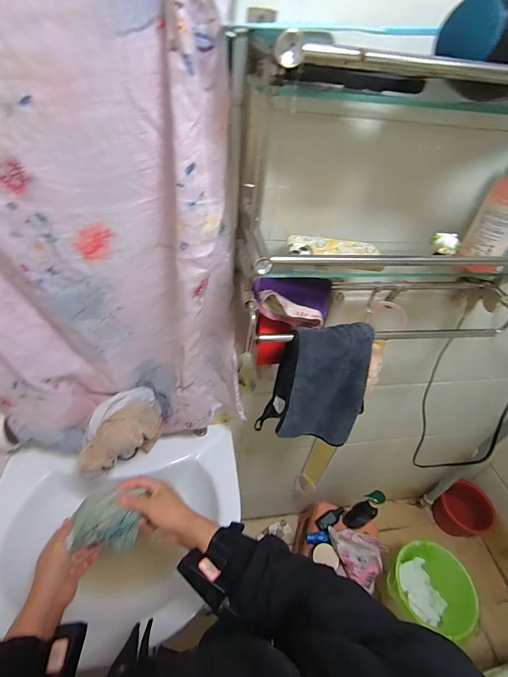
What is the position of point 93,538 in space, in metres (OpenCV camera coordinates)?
(-0.249, 0.310, 0.505)

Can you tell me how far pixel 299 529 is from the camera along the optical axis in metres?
1.38

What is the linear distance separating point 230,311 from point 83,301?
9.72 inches

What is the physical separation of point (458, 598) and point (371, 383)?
0.92 m

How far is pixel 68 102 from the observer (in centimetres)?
35.7

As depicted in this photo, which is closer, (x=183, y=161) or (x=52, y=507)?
(x=183, y=161)

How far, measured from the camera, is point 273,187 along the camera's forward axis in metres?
0.52

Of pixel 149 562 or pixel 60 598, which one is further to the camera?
pixel 149 562

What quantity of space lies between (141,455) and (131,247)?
553mm

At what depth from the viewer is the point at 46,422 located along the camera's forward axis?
0.65 m

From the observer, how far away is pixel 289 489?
1.29 meters

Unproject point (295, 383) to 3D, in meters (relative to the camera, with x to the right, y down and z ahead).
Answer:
(0.074, 0.081, 0.582)

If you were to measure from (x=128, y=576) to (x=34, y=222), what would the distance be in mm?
705

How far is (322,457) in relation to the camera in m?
1.16

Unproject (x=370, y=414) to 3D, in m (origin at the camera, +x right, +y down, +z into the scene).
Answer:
(0.475, 0.310, 1.326)

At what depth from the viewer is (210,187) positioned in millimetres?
428

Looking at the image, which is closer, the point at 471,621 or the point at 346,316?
the point at 346,316

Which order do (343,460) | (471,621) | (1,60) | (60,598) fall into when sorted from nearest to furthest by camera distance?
(1,60) → (60,598) → (471,621) → (343,460)

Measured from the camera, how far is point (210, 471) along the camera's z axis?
798 mm

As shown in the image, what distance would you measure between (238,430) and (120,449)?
16.46 inches

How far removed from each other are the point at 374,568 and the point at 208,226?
1.12 metres

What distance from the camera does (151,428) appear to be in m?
0.65

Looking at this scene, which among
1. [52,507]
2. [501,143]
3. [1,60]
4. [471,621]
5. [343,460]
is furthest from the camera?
[343,460]
